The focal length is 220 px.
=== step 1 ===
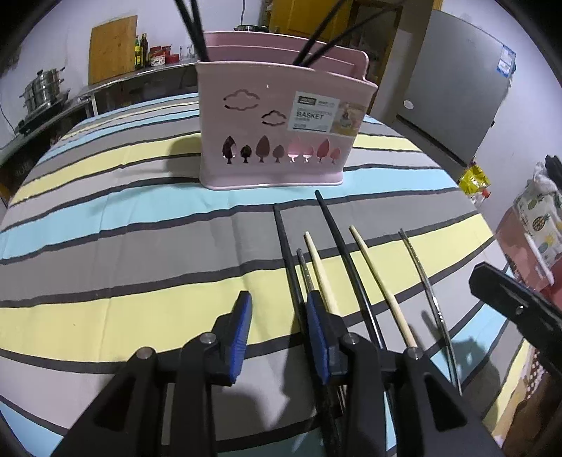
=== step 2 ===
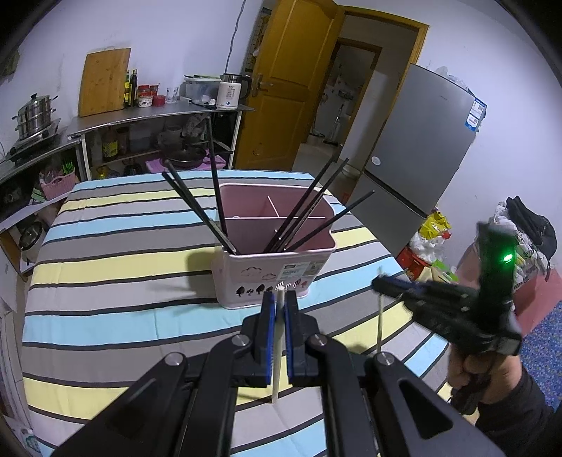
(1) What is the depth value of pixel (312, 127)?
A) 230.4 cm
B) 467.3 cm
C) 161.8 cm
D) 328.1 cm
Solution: D) 328.1 cm
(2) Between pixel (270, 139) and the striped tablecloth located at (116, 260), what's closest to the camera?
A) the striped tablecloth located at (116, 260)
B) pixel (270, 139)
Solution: A) the striped tablecloth located at (116, 260)
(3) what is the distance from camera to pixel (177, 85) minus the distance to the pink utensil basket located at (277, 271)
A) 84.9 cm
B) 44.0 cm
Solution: A) 84.9 cm
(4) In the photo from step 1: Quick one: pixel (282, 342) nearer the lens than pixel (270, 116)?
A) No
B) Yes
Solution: B) Yes
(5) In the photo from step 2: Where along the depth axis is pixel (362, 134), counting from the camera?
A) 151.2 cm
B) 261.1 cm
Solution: B) 261.1 cm
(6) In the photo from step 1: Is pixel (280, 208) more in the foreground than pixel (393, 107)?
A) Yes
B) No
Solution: A) Yes
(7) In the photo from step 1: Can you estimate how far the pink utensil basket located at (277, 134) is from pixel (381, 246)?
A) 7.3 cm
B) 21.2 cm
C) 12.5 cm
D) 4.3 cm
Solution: C) 12.5 cm
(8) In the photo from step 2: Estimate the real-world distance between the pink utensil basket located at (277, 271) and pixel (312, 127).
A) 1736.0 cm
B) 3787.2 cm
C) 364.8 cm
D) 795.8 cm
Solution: C) 364.8 cm
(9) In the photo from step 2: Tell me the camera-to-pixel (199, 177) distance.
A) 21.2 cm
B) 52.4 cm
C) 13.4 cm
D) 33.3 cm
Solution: B) 52.4 cm
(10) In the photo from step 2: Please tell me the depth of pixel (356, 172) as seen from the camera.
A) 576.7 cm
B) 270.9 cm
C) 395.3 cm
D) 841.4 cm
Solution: B) 270.9 cm
